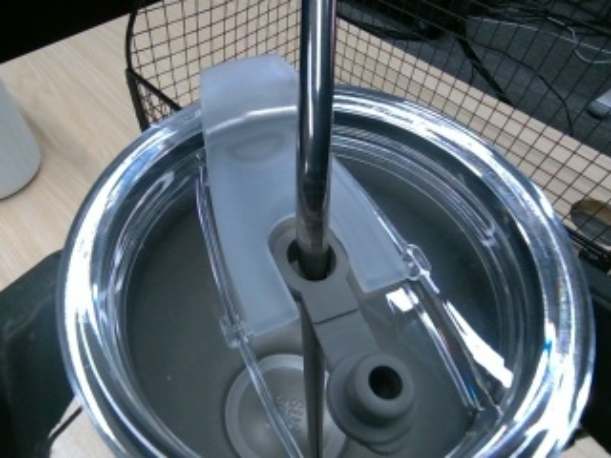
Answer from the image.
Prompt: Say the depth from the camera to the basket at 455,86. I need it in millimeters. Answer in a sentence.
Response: Relative to the camera, the basket at 455,86 sits at a depth of 464 millimetres.

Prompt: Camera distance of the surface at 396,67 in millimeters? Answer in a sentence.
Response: Seen from the camera, the surface at 396,67 lies at a depth of 478 millimetres.

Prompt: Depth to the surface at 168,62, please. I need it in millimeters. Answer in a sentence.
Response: The surface at 168,62 has a depth from the camera of 453 millimetres.

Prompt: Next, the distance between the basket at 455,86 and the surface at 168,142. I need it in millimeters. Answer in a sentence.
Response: In the real scene, the basket at 455,86 and the surface at 168,142 are separated by 445 millimetres, point to point.

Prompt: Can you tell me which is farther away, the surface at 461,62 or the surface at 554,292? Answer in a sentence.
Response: Of the two, the surface at 461,62 and the surface at 554,292, the farther is the surface at 461,62.

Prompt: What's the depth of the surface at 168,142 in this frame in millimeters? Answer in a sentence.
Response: The surface at 168,142 lies at roughly 85 millimetres from the camera.

